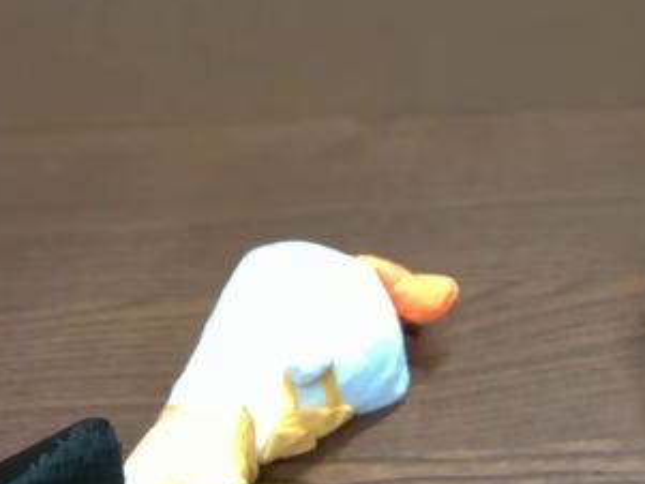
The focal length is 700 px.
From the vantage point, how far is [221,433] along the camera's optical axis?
0.273 m

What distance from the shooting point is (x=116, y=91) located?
0.629m

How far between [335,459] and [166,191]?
0.288 metres

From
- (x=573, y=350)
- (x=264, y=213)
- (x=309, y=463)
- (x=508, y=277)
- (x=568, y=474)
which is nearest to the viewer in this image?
(x=568, y=474)

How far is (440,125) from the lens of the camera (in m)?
0.583

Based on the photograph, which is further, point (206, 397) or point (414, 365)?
point (414, 365)

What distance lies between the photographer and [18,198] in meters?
0.559

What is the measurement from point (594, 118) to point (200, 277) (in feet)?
1.143

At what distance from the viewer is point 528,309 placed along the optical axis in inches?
14.63

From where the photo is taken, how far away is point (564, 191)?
468mm

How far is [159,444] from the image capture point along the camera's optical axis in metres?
0.277

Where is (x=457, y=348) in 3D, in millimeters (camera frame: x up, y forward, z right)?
(-55, 355, 70)

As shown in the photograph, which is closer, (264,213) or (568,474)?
(568,474)

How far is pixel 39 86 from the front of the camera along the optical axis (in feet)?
2.086

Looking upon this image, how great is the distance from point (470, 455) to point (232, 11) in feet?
1.359

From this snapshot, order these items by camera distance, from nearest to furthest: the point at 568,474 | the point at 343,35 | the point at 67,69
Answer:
the point at 568,474, the point at 343,35, the point at 67,69

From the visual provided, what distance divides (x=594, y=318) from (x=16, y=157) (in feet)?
1.581

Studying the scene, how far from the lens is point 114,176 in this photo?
569mm

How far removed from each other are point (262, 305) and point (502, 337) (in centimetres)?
13.3

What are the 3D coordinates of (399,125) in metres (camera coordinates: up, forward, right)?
(0.100, 0.592, 0.067)

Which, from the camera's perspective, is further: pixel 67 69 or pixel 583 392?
pixel 67 69

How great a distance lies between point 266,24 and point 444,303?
1.120 ft

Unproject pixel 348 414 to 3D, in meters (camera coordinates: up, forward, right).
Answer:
(-0.074, 0.305, 0.012)
